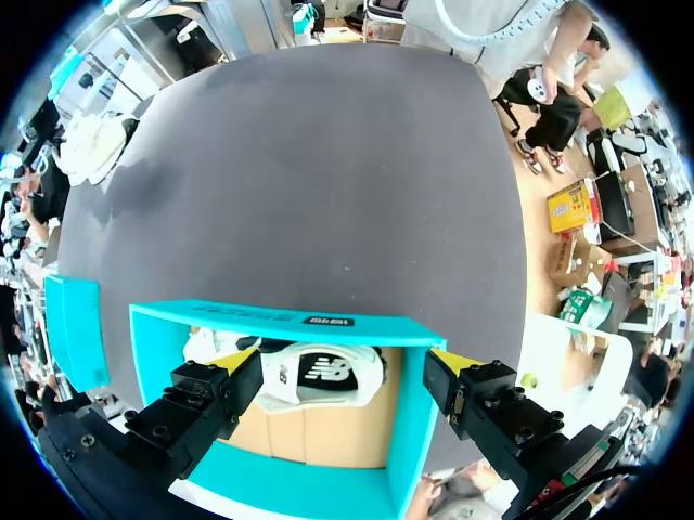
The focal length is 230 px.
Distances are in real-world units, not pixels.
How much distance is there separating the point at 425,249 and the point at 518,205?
0.225 m

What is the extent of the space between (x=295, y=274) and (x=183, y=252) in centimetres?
22.3

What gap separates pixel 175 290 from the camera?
1.107 feet

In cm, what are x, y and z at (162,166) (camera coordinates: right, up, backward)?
(-41.8, 22.7, -36.3)

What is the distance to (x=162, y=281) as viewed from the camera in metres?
0.340

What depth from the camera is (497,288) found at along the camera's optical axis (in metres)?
0.320

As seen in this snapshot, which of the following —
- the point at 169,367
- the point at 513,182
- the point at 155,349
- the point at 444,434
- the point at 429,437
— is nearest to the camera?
the point at 429,437

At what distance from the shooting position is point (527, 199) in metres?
1.073

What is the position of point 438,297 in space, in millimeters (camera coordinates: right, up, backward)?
(140, -48, -322)

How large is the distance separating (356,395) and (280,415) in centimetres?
17.8

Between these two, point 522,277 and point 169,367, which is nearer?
point 169,367

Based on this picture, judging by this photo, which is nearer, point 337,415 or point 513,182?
point 337,415

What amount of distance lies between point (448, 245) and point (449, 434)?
1.115 ft

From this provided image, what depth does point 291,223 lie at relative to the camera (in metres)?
0.339

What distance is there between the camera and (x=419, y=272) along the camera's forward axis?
0.326 metres

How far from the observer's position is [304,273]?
332 millimetres

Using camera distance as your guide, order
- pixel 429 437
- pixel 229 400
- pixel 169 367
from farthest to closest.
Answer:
pixel 169 367 > pixel 429 437 > pixel 229 400

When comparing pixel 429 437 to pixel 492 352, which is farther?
pixel 492 352

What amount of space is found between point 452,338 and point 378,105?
43.0 centimetres

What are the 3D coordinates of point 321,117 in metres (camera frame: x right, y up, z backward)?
(-0.043, 0.269, -0.354)

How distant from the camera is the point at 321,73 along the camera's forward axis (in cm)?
36.7

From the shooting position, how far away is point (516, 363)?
30.6 centimetres

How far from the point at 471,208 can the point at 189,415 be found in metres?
0.409
